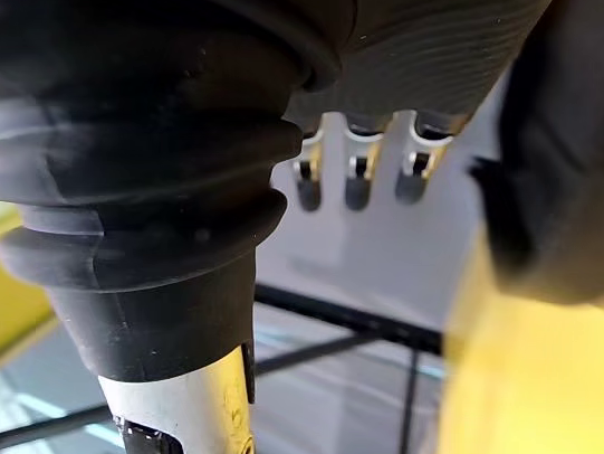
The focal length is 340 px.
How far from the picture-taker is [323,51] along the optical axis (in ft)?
0.197

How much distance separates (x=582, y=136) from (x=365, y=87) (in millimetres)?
99

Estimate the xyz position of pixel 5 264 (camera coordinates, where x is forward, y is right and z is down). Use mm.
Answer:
(66, -57, 7)

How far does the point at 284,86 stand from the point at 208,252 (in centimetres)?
3.3

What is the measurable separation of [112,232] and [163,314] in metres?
0.020

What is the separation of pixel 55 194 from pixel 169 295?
2.6cm

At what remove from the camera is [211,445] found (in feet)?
0.257

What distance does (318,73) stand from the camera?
66 millimetres

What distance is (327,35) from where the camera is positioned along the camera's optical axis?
59 mm

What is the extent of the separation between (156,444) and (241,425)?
21 mm

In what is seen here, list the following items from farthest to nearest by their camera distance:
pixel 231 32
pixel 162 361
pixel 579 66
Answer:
pixel 579 66, pixel 162 361, pixel 231 32

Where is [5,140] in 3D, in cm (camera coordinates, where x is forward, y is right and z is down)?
(5.1, -4.3, -1.2)

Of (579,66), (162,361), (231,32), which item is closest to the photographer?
(231,32)

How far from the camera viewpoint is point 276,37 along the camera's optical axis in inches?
2.18

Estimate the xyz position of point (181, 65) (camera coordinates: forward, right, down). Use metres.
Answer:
(0.048, -0.016, -0.022)

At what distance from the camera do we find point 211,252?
0.063 m

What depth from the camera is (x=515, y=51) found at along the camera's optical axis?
69 mm

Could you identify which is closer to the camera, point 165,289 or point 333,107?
point 165,289

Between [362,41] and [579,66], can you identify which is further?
[579,66]

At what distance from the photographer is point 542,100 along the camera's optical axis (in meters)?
0.139

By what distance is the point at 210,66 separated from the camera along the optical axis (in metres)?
0.051

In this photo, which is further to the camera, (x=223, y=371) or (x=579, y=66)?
(x=579, y=66)
